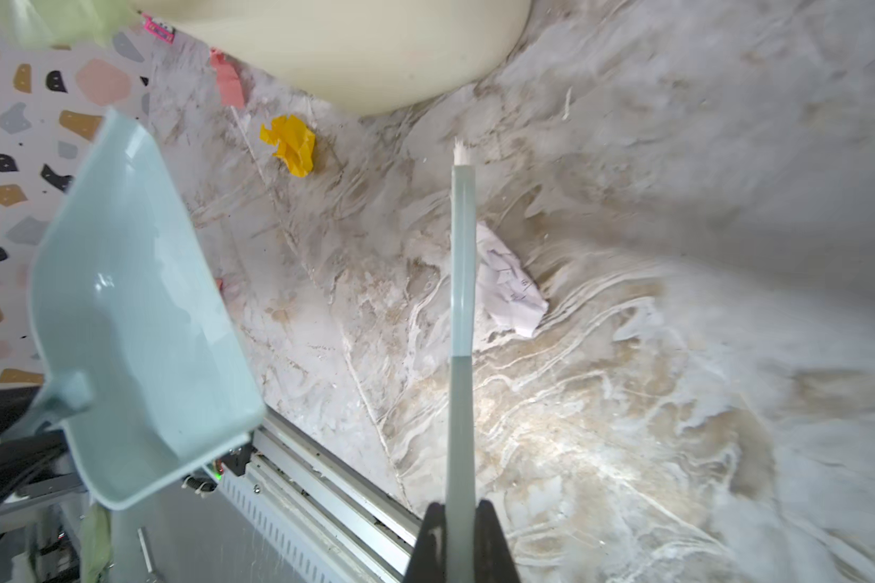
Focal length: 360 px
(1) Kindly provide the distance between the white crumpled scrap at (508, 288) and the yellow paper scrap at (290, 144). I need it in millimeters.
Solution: 255 mm
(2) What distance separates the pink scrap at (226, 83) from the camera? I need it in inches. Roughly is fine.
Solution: 16 in
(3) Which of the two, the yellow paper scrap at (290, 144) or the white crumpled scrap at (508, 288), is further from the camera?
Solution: The yellow paper scrap
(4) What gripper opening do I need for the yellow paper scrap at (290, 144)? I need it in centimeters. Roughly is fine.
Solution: 4 cm
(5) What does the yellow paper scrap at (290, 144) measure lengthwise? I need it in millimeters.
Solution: 57 mm
